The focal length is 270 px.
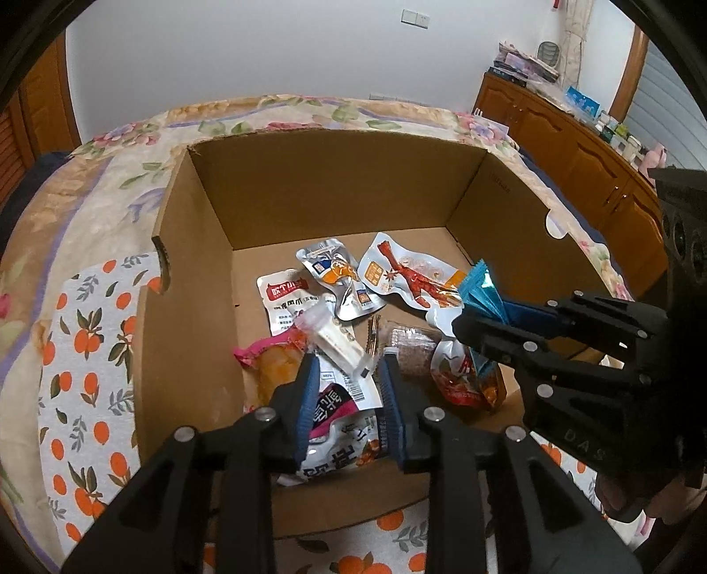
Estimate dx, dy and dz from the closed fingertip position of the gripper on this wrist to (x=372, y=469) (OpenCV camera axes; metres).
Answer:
(0.013, 0.072, 0.008)

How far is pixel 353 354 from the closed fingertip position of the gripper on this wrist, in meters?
0.063

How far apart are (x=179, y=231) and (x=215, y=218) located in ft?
0.295

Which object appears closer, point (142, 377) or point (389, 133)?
point (142, 377)

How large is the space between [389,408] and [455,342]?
12.8cm

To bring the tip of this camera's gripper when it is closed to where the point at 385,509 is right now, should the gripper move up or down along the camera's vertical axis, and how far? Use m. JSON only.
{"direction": "down", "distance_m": 0.034}

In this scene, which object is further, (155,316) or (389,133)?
(389,133)

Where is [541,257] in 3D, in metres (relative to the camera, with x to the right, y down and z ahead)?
(0.185, -0.035, 0.216)

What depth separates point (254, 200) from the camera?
0.225 m

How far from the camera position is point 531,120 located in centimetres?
104.5

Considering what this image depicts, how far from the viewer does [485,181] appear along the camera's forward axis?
26.3cm

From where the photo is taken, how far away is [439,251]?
1.020 ft

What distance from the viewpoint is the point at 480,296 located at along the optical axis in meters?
0.134

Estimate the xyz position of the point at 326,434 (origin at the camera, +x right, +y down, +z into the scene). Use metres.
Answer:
(-0.014, 0.082, 0.143)

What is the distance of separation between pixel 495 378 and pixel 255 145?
261 millimetres

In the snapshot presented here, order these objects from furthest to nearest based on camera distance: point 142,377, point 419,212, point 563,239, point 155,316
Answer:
point 419,212 > point 563,239 > point 155,316 > point 142,377

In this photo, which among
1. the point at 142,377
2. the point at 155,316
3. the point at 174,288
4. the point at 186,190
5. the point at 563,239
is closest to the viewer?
the point at 142,377

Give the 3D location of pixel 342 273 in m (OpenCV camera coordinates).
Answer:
(-0.008, -0.017, 0.232)

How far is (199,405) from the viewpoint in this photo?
0.107 meters

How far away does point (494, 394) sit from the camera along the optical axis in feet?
0.574

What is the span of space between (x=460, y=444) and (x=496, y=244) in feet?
0.867

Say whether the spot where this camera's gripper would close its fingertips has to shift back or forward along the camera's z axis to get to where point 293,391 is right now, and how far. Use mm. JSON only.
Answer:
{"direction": "back", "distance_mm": 38}

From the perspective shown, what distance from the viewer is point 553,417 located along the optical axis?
0.069 metres

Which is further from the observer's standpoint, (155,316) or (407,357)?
(407,357)

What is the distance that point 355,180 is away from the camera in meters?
0.244

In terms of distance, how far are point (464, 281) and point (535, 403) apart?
0.080 metres

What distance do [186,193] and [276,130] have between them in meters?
0.086
